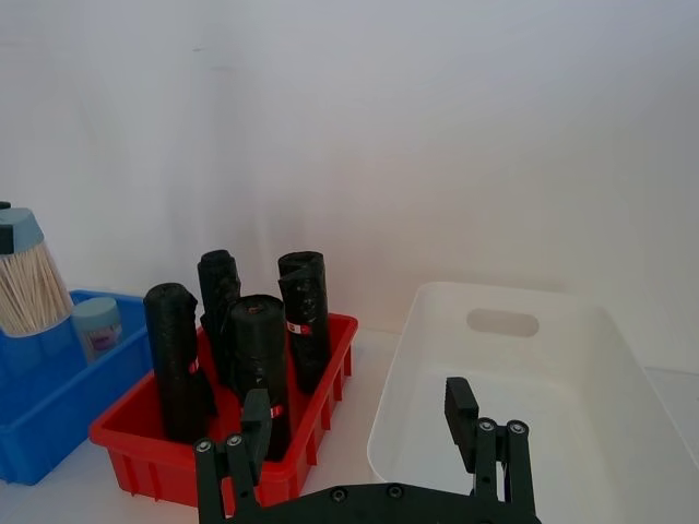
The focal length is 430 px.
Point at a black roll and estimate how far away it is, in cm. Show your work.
Pixel: (186, 392)
Edge pixels: (154, 367), (197, 359)
Apparent size = √((197 − 154)² + (367 − 359)²) = 44 px
Real size ≈ 3.7 cm
Depth = focal length × real size / apparent size = 430 × 3.7 / 44 = 36.2 cm
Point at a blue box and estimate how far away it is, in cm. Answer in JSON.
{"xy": [55, 393], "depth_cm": 38.8}
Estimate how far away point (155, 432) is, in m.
0.409
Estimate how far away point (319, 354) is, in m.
0.464
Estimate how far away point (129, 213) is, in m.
0.665
